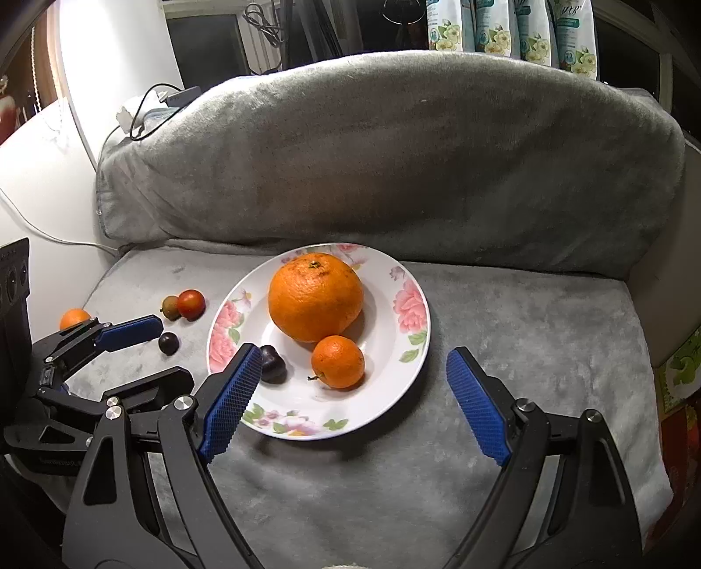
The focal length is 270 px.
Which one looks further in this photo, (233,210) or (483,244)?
(233,210)

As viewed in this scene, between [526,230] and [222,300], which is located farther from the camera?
[222,300]

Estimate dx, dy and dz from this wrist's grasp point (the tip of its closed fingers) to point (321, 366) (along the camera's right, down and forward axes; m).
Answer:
(-0.021, 0.023, 0.040)

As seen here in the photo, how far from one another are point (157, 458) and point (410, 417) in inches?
8.69

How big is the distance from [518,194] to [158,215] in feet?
1.57

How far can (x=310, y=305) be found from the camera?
18.0 centimetres

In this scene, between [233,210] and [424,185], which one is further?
[233,210]

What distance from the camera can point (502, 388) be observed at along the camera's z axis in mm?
78

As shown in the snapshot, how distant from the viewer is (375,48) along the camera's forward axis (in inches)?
55.81

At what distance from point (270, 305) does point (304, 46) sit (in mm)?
1048

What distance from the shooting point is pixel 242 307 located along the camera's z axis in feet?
0.77

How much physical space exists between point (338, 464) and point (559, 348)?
191mm

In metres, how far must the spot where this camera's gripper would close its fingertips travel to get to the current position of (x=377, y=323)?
0.09

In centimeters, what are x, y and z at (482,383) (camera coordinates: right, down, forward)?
(4.6, 3.8, 8.2)

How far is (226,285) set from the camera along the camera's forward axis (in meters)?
0.29

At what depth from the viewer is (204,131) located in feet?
0.68

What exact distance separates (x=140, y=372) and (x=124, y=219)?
1.018ft

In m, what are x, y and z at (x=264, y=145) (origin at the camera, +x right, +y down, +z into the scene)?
(-0.076, -0.113, 0.205)

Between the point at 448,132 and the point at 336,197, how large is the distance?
111mm

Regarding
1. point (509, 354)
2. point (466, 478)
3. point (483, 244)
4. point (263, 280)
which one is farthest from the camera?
point (263, 280)

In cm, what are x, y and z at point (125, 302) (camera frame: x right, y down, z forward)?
(-35.0, 4.1, 30.7)

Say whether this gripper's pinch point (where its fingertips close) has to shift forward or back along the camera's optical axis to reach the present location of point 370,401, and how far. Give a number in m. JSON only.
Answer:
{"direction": "forward", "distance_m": 0.028}

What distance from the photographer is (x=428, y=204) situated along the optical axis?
22.1 centimetres

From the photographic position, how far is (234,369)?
0.09m

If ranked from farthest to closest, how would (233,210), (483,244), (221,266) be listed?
1. (221,266)
2. (233,210)
3. (483,244)

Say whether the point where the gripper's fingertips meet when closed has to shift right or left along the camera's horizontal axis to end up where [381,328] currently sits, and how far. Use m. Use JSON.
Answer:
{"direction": "right", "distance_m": 0.022}

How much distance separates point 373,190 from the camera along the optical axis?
0.22 meters
